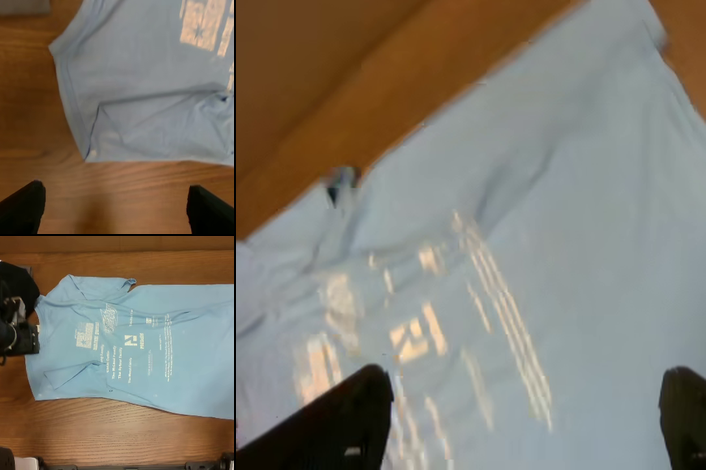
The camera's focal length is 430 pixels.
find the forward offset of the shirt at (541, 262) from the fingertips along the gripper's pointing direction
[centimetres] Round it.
30 cm.
